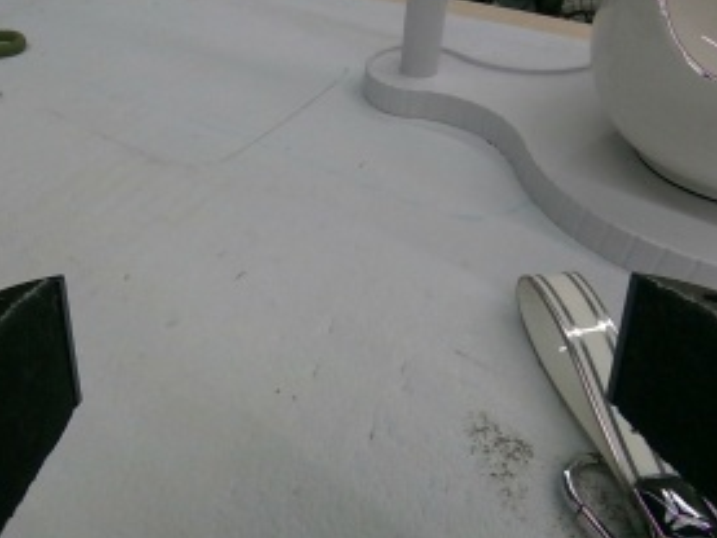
Along the viewing direction, how far away is the silver strap seen at (x=594, y=391)?
A. 9.8 inches B. 6.5 inches
Answer:
B
Guess how far pixel (x=298, y=60) is from the lens.
A. 45.1 inches B. 82.0 inches C. 13.6 inches D. 24.7 inches
Answer:
C
Depth reading at pixel (x=635, y=200)?
A. 6.3 inches B. 9.2 inches
Answer:
B
Less than 8.2 inches between the lens and pixel (x=296, y=89)?
A. Yes B. No
Answer:
B
Depth to pixel (x=138, y=324), please.
A. 7.5 inches B. 22.1 inches C. 12.9 inches D. 4.4 inches
Answer:
A
Please tell me the depth of pixel (x=340, y=373) as seen from the camera.
A. 7.1 inches B. 14.8 inches
Answer:
A
How far away does pixel (x=374, y=389) sit from the point where this was shot?
A. 7.0 inches B. 2.2 inches C. 3.9 inches D. 12.6 inches
Answer:
A
What depth would a depth sensor at the camera report for pixel (x=275, y=528)?
A. 3.5 inches B. 5.7 inches C. 9.3 inches D. 15.2 inches
Answer:
B
